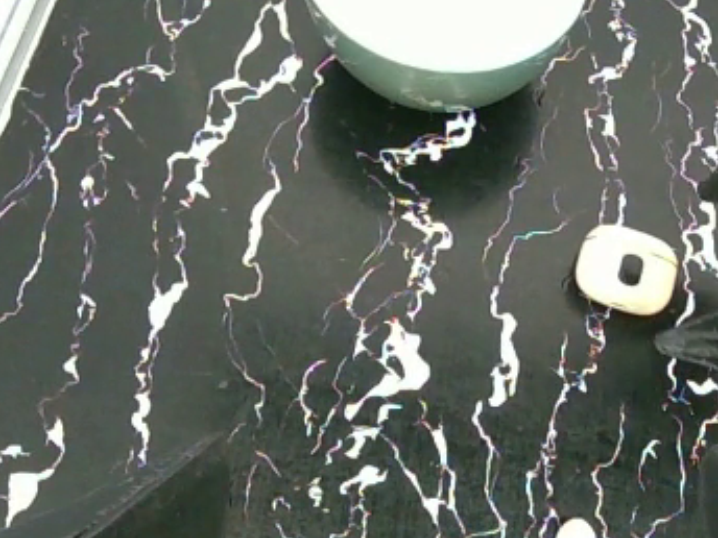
**Question:** Depth of the spot at x=178, y=121 from the viewer? Round it.
**Answer:** Approx. 48 centimetres

**Question:** Is the spot at x=666, y=65 nearer the camera than the spot at x=259, y=290, or is it the reverse?
**Answer:** The spot at x=259, y=290

**Question:** What distance is there between the spot at x=468, y=486 and the spot at x=666, y=65? Round it.
**Answer:** Approx. 30 centimetres

**Question:** From the camera's point of view, which is nearer: the spot at x=301, y=182 or the spot at x=468, y=486?
**Answer:** The spot at x=468, y=486

**Question:** need distance the spot at x=301, y=182 to the spot at x=259, y=290
Round it.
**Answer:** Approx. 7 centimetres

